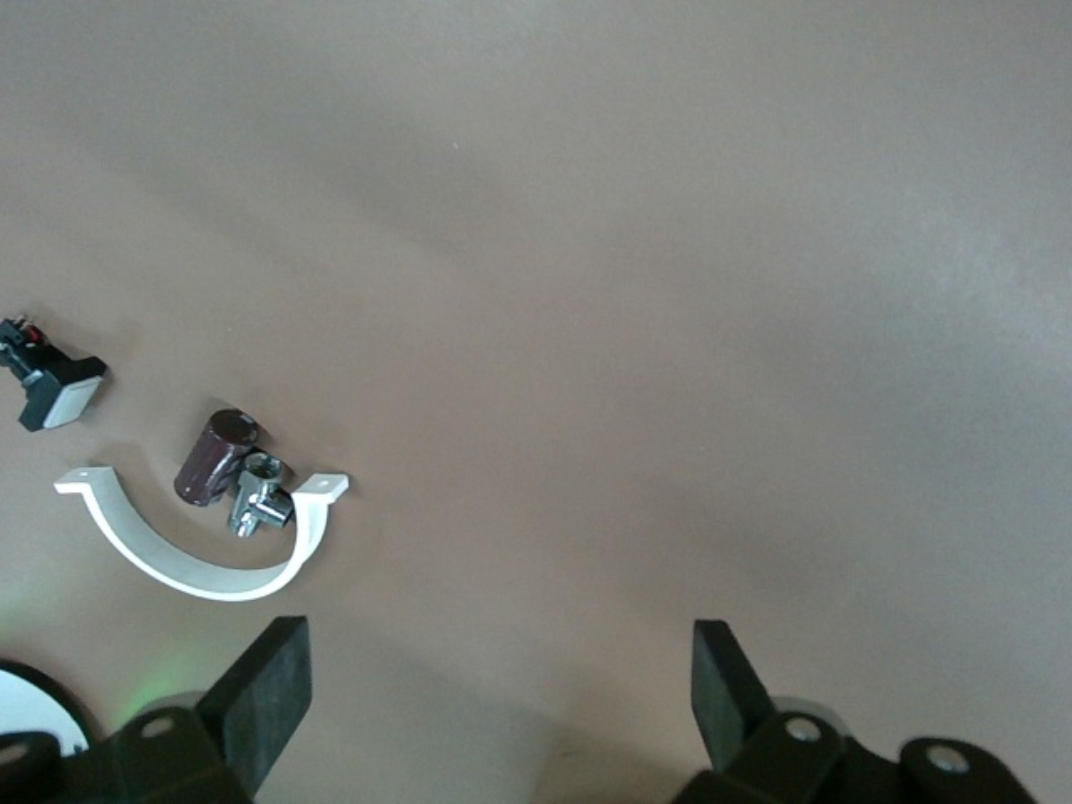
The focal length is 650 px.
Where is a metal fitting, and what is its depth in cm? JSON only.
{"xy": [255, 498], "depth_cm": 40.3}
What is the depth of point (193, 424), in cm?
41.0
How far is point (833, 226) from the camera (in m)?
0.304
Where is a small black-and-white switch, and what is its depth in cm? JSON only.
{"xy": [51, 377], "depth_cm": 37.8}
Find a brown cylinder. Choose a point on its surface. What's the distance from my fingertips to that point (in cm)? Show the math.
Where the fingertips would meet: pixel (500, 654), depth ~ 16.4 cm
Brown cylinder: pixel (216, 454), depth ~ 38.4 cm
Forward = object depth - fingertip depth = 38.4 - 16.4 = 22.0 cm
Right of the fingertips ~ -18.2 cm
Down from the fingertips ~ -3.5 cm
Total distance = sqrt(forward**2 + right**2 + down**2) = sqrt(22.0**2 + (-18.2)**2 + (-3.5)**2) = 28.8 cm
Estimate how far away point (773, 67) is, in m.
0.281
